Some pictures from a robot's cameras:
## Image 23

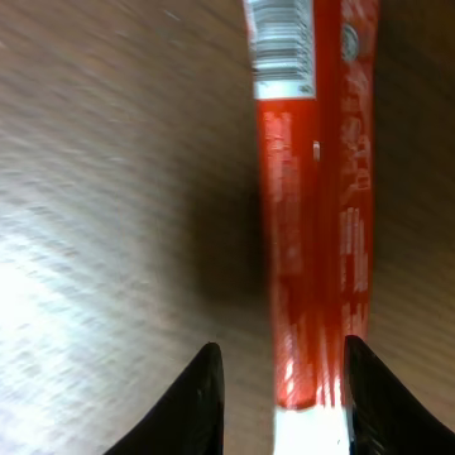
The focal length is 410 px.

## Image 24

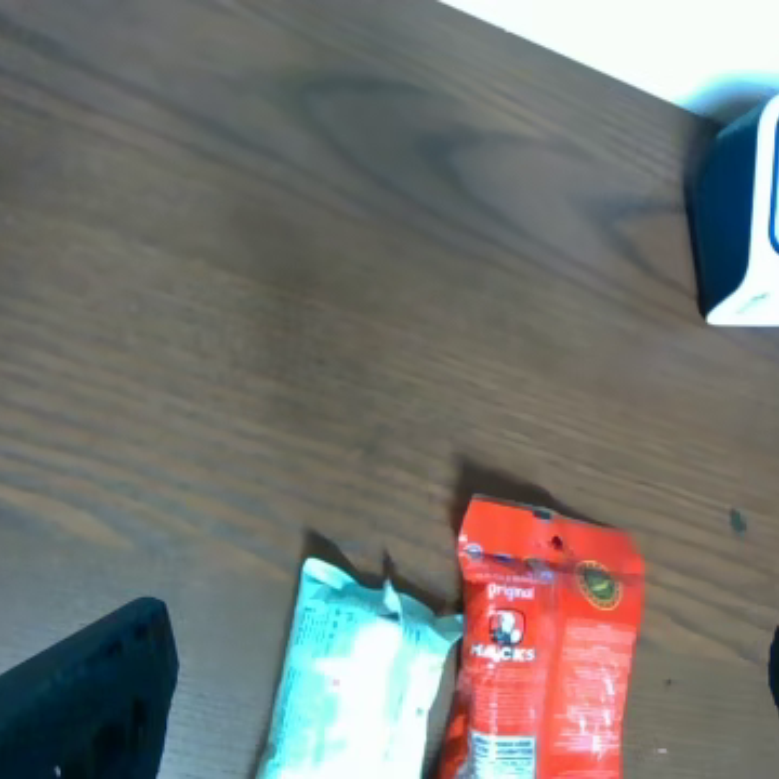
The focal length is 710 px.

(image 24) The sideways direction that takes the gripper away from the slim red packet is left.
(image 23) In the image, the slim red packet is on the right.
